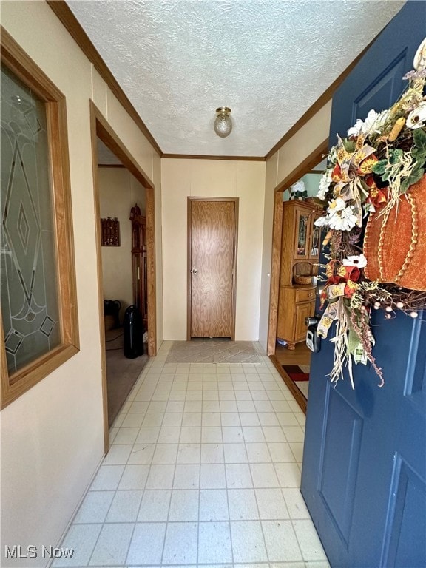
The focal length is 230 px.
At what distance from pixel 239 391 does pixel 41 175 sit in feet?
7.35

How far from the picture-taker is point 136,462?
4.86 ft

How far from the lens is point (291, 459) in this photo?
5.00 ft

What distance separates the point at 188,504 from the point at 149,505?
21 cm

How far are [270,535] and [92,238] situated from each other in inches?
72.5

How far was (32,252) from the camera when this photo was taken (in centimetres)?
98

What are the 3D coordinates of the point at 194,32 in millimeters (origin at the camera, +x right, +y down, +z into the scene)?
(-98, -1357, 1216)

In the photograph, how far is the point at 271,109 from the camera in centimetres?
191

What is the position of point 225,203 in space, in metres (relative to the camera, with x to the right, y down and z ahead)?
(0.17, -1.15, 3.22)

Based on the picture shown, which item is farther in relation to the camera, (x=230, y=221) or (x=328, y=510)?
(x=230, y=221)

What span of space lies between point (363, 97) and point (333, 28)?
71 centimetres

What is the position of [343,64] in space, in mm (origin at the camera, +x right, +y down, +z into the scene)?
(824, -1384, 1424)

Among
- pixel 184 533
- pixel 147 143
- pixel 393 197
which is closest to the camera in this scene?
pixel 393 197

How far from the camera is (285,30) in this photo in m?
1.19

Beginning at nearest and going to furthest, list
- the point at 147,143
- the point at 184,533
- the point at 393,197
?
1. the point at 393,197
2. the point at 184,533
3. the point at 147,143

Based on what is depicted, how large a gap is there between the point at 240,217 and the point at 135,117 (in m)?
1.73

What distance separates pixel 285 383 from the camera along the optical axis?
2.40 metres

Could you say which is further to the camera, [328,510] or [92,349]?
[92,349]

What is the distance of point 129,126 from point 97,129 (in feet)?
1.78

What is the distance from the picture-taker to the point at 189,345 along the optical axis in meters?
3.27

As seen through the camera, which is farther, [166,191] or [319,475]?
[166,191]

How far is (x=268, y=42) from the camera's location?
1.27 metres

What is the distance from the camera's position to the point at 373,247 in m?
0.68
